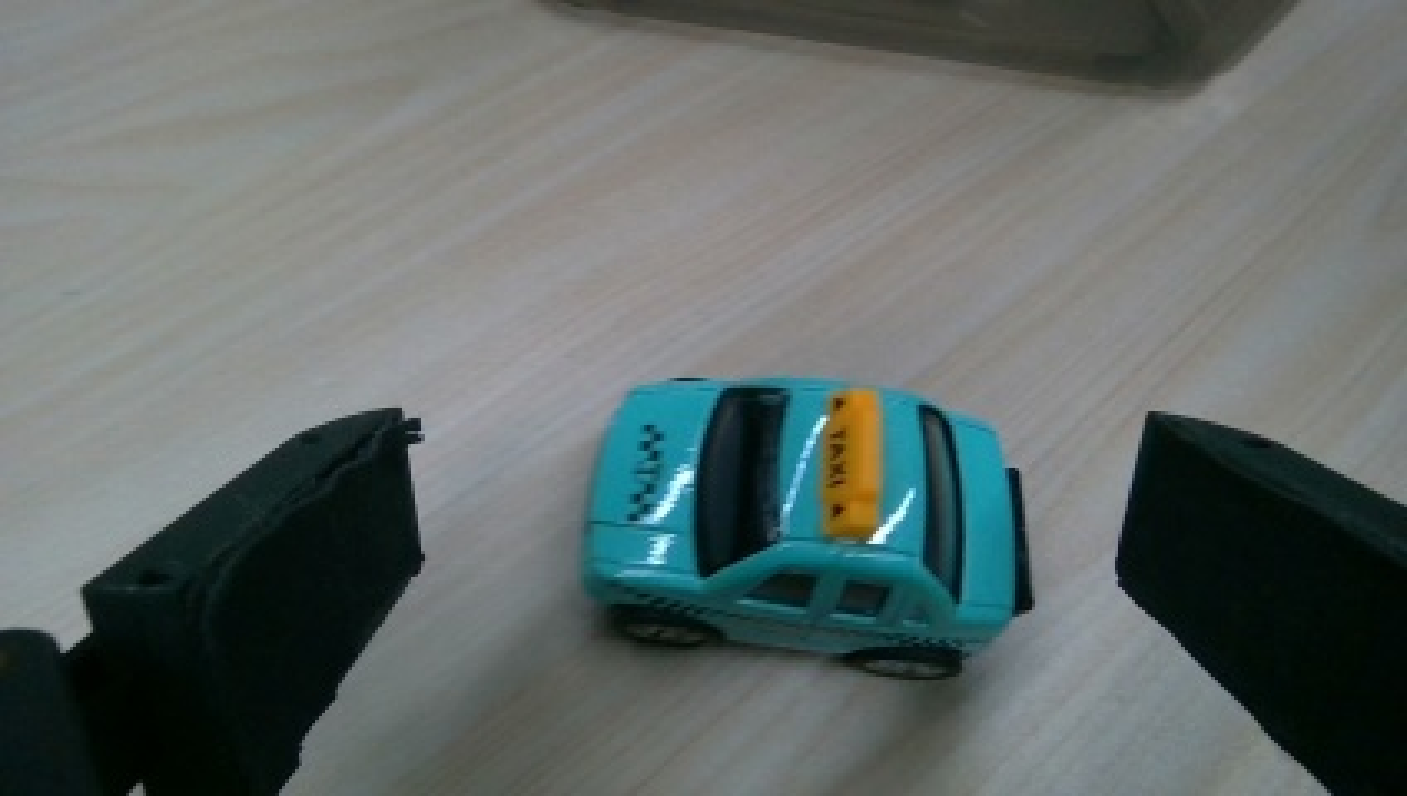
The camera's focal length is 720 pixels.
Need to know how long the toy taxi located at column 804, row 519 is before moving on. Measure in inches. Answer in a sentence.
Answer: A ruler laid along the toy taxi located at column 804, row 519 would read about 2.6 in.
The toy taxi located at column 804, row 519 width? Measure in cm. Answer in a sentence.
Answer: The true width of the toy taxi located at column 804, row 519 is 4.2 cm.
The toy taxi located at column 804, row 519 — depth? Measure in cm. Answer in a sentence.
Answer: The toy taxi located at column 804, row 519 sits 10.0 cm from the camera.
